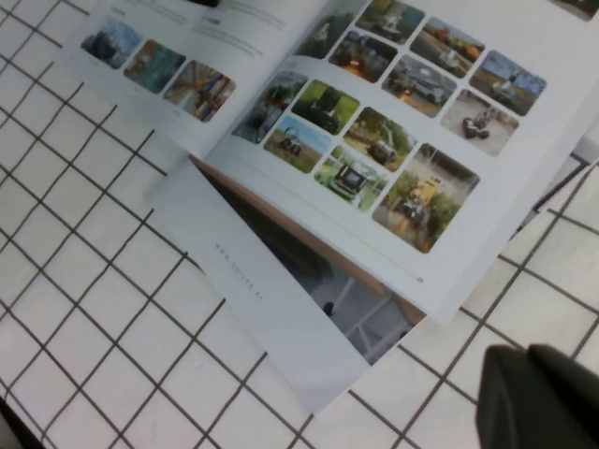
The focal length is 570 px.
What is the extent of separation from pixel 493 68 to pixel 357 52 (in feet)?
0.28

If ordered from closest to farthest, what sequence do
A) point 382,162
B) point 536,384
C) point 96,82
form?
point 536,384
point 382,162
point 96,82

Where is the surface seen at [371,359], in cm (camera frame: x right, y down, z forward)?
(4.5, 7.6, 35.0)

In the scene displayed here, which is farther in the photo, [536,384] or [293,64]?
[293,64]

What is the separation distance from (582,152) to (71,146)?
0.39 meters

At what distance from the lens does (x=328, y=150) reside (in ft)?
1.15

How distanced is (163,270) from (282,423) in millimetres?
140

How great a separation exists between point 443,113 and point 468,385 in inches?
6.43

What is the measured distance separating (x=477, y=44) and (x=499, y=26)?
2.0cm

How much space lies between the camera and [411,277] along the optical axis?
0.33m

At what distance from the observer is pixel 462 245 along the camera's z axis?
0.33 metres

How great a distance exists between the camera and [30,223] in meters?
0.47

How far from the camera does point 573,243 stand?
0.34 metres

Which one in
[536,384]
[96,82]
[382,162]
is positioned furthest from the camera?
[96,82]

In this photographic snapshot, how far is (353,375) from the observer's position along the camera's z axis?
349 millimetres

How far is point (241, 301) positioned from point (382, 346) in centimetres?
9.8

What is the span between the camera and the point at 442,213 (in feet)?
1.09

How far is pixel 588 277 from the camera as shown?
335mm

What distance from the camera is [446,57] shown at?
1.157 feet

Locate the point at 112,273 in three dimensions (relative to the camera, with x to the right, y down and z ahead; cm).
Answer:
(-13.9, 2.8, 42.8)

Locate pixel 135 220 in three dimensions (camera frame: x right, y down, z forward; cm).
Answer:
(-12.4, -1.2, 43.4)

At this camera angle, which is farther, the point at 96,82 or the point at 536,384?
the point at 96,82
